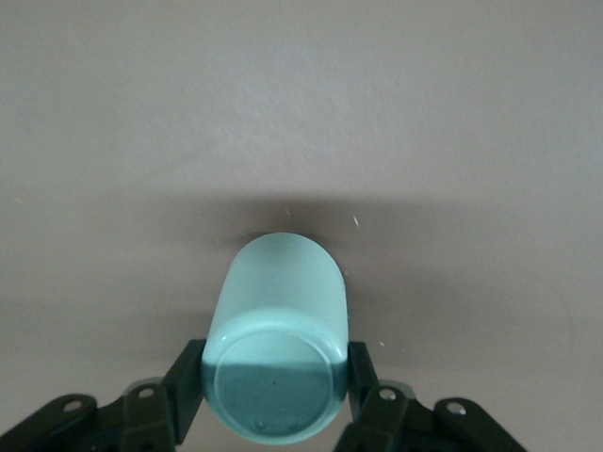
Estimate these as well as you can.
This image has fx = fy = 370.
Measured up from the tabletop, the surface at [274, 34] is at 0.0 centimeters.
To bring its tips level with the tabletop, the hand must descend 5.9 centimeters.
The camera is 21.1 centimeters above the tabletop.
